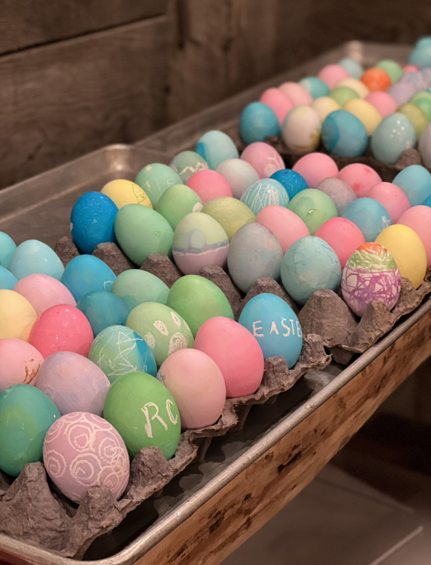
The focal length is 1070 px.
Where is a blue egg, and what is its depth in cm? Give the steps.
Location: (273, 326)
Edges: (253, 298), (297, 360)
Size in the image = √((297 − 253)² + (360 − 298)²) = 76 px
True size ≈ 5.1 cm
Depth = focal length × true size / size in the image = 1070 × 5.1 / 76 = 71.8 cm
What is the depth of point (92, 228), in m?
0.84
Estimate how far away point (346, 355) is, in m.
0.75
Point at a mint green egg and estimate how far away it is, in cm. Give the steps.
Location: (143, 413)
Edges: (117, 379), (174, 452)
Size in the image = √((174 − 117)² + (452 − 379)²) = 93 px
True size ≈ 5.4 cm
Depth = focal length × true size / size in the image = 1070 × 5.4 / 93 = 62.1 cm
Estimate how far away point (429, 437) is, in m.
1.02
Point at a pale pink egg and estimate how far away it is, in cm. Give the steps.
Location: (194, 387)
Edges: (178, 350), (210, 424)
Size in the image = √((210 − 178)² + (424 − 350)²) = 81 px
True size ≈ 4.9 cm
Depth = focal length × true size / size in the image = 1070 × 4.9 / 81 = 64.7 cm
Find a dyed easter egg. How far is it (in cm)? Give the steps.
Location: (86, 455)
Edges: (51, 427), (124, 488)
Size in the image = √((124 − 51)² + (488 − 427)²) = 95 px
True size ≈ 5.3 cm
Depth = focal length × true size / size in the image = 1070 × 5.3 / 95 = 59.7 cm
